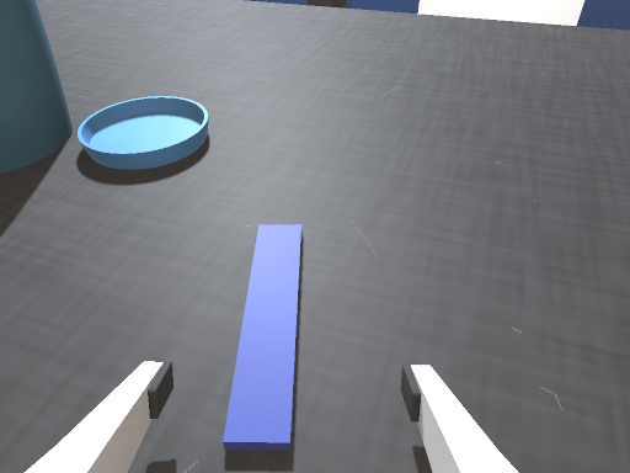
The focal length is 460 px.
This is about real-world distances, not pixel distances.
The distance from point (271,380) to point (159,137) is 17.3 centimeters.
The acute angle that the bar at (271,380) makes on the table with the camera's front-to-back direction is 1°.
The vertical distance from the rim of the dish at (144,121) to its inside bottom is 0.8 centimeters.
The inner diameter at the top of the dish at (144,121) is 6.6 centimeters.
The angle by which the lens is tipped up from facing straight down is 50°.
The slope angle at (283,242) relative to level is 0°.
